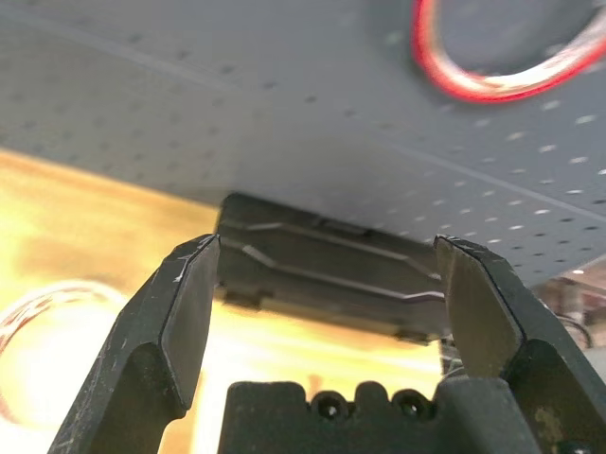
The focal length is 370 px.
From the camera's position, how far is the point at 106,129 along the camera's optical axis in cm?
24.8

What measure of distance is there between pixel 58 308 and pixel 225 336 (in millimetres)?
111

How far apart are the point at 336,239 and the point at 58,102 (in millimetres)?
210

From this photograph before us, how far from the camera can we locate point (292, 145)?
24.4 cm

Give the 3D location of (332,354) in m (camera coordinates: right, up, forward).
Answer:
(0.026, -0.099, 0.288)

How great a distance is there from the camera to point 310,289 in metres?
0.268

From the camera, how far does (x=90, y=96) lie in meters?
0.227

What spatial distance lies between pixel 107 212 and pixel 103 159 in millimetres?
40

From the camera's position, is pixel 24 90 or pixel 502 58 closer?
pixel 502 58

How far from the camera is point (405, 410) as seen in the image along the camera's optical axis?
61 mm

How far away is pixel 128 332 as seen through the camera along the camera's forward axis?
0.075 metres

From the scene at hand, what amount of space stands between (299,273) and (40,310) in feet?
0.563

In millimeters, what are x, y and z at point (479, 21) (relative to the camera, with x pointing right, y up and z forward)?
(83, 94, 171)

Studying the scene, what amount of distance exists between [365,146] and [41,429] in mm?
254

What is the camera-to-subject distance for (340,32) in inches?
7.16

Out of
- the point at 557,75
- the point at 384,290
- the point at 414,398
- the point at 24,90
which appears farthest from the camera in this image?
the point at 384,290

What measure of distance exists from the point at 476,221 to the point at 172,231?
0.778 ft

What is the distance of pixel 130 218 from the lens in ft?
0.946

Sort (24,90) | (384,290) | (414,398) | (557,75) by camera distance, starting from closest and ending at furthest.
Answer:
(414,398)
(557,75)
(24,90)
(384,290)

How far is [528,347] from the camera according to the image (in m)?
0.077

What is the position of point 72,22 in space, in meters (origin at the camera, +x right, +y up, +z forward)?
(-0.115, 0.103, 0.189)

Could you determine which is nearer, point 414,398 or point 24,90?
point 414,398

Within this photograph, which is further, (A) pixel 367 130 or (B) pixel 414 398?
(A) pixel 367 130
